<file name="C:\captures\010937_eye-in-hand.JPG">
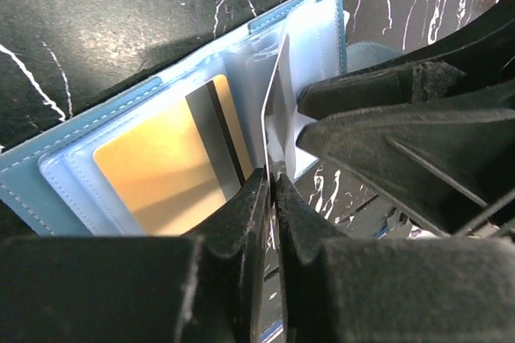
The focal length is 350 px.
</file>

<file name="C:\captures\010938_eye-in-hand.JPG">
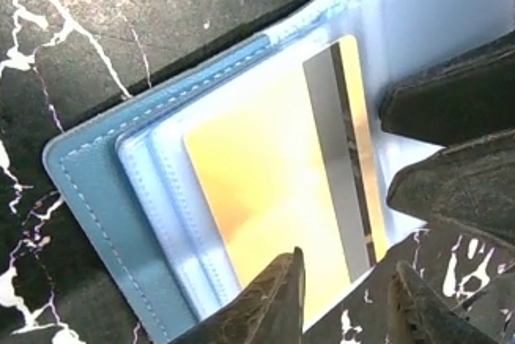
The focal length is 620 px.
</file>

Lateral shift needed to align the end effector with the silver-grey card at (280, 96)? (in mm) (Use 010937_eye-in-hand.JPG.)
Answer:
4 millimeters to the right
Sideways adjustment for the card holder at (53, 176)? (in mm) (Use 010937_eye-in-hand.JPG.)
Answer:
64 millimeters to the left
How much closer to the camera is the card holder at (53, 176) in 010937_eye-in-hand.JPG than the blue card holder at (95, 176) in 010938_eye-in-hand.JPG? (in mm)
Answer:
33 millimeters
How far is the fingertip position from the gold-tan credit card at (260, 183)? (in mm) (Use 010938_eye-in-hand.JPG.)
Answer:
32 millimeters
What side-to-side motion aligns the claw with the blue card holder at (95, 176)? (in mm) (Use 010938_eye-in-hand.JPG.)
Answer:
54 millimeters to the left
